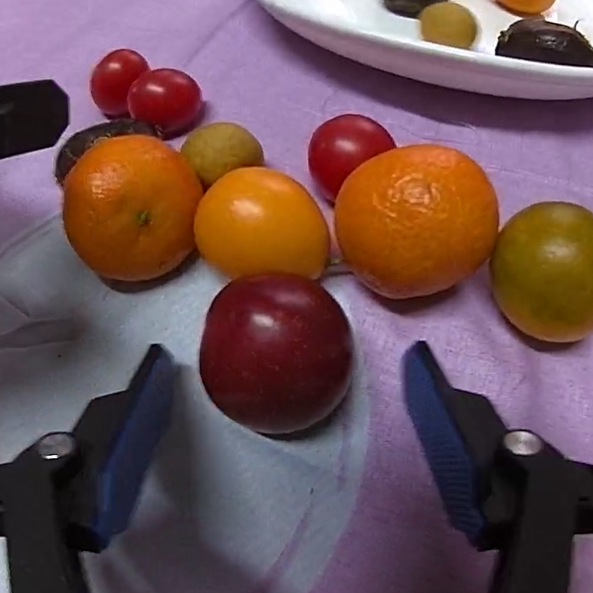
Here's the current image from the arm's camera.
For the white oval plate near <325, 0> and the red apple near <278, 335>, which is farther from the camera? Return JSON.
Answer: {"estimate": "white oval plate"}
